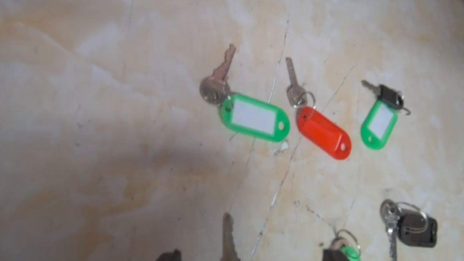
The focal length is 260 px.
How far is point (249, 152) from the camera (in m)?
0.16
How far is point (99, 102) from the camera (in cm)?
13.1
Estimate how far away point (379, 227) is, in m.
0.19
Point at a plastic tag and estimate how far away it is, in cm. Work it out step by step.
Pixel: (252, 117)
Edges: (221, 107), (289, 130)
Size in pixels = √((289 - 221)² + (130 - 107)²) = 72 px
Real size ≈ 4.8 cm
Depth = focal length × real size / size in pixels = 260 × 4.8 / 72 = 17.3 cm
